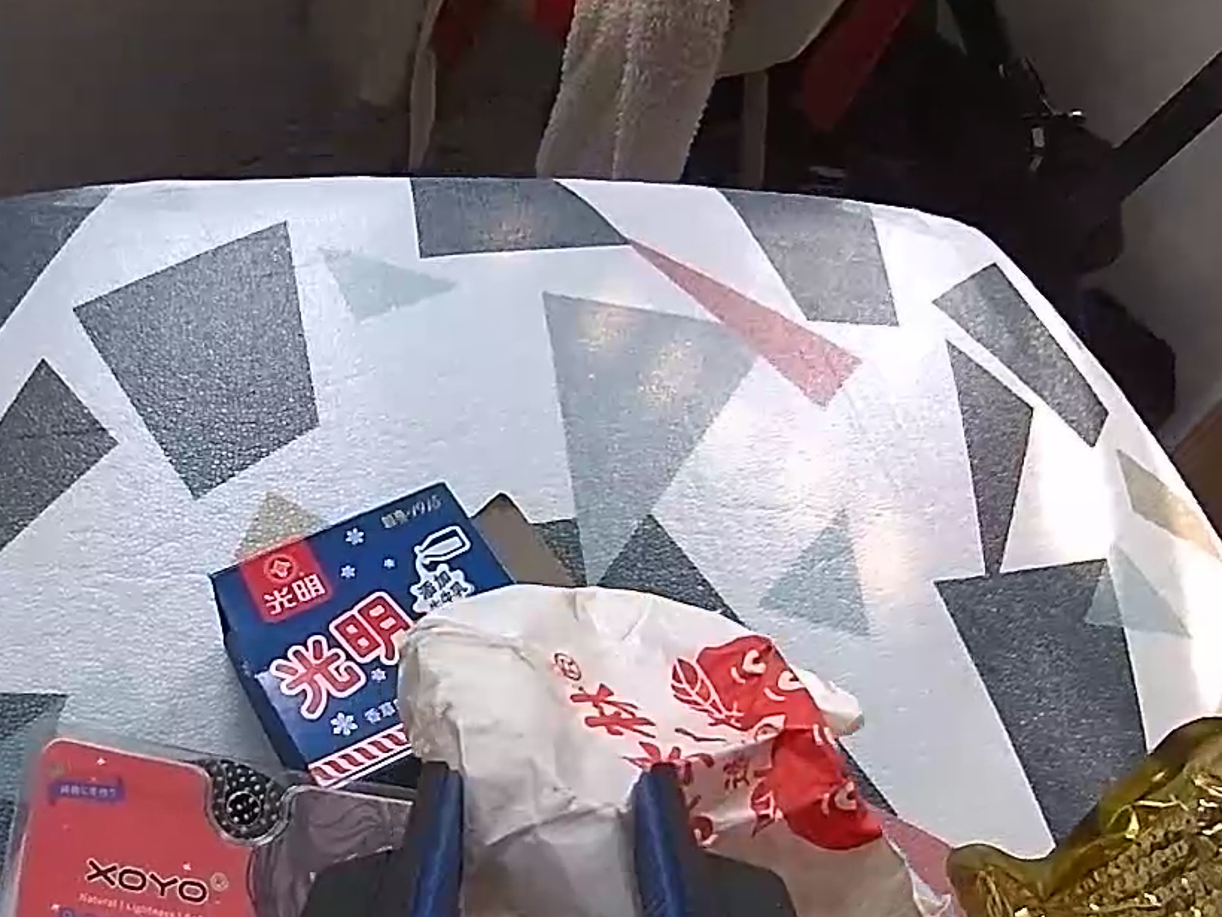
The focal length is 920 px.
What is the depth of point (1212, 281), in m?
1.07
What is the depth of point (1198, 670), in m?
0.37
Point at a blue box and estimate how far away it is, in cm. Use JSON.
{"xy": [312, 613], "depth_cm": 25.9}
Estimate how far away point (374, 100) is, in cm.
102.6
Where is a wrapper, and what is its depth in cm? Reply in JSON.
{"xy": [1206, 902], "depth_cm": 17.4}
